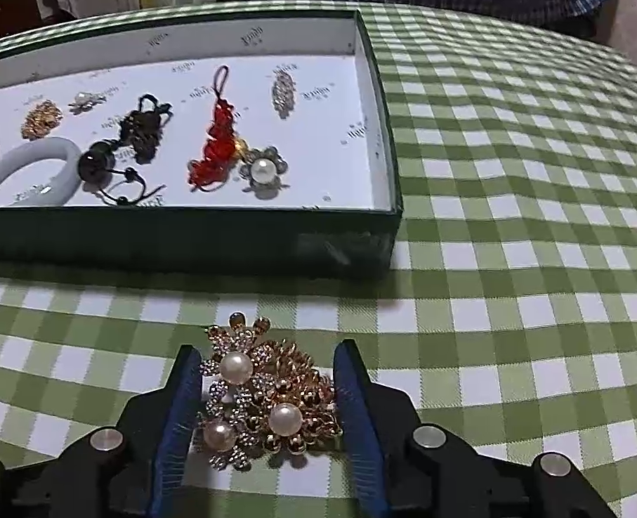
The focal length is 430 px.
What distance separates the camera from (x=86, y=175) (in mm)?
194

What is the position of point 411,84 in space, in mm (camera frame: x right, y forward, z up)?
(65, 271, 117)

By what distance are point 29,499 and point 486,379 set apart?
5.39 inches

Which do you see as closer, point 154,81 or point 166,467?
point 166,467

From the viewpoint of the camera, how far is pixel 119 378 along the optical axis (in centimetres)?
13.4

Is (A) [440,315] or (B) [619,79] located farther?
(B) [619,79]

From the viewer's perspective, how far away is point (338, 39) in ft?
0.935

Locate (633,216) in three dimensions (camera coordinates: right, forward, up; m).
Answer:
(0.179, 0.193, 0.022)

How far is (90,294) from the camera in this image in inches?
6.18

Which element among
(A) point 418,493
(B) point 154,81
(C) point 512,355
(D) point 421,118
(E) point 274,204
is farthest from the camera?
(B) point 154,81

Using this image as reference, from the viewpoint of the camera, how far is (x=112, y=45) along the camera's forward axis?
0.283m

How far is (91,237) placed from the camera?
0.484ft

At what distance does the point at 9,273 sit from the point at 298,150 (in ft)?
0.508

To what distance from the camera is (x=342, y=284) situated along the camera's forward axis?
6.45 inches

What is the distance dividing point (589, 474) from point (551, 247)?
0.334 ft

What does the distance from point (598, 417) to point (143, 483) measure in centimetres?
14.8

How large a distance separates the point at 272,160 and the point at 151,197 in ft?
0.198

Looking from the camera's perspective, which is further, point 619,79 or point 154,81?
point 619,79

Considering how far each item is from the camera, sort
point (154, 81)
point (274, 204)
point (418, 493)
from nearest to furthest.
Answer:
point (418, 493) → point (274, 204) → point (154, 81)

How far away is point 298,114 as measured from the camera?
0.780 ft

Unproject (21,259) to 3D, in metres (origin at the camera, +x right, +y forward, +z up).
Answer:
(-0.135, 0.163, -0.001)

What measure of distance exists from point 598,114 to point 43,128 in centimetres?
39.9

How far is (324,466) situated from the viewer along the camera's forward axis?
0.120m
